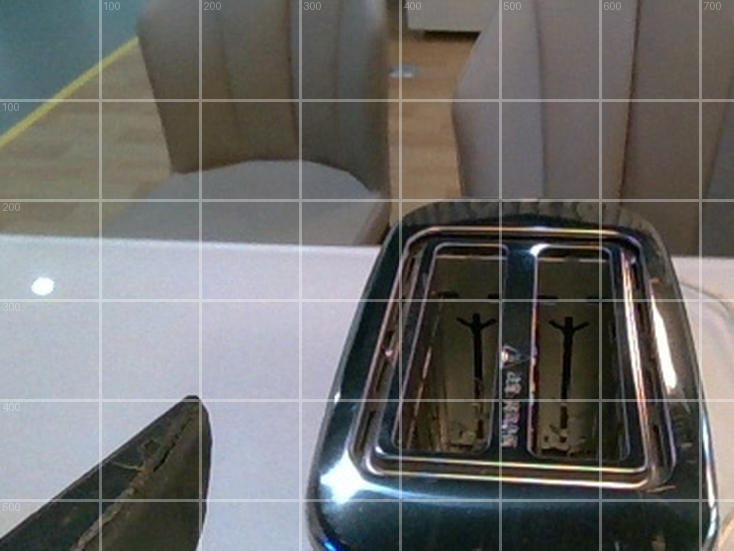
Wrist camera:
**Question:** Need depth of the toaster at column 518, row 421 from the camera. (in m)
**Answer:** 0.309 metres

